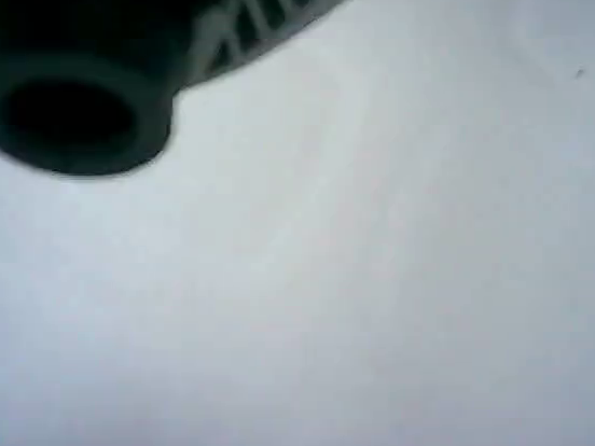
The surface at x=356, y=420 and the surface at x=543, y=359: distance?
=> 9.1 cm
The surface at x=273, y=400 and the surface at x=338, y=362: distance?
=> 3.6 cm
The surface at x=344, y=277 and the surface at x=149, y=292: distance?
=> 8.8 cm
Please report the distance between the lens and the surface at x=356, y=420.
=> 22.9 cm
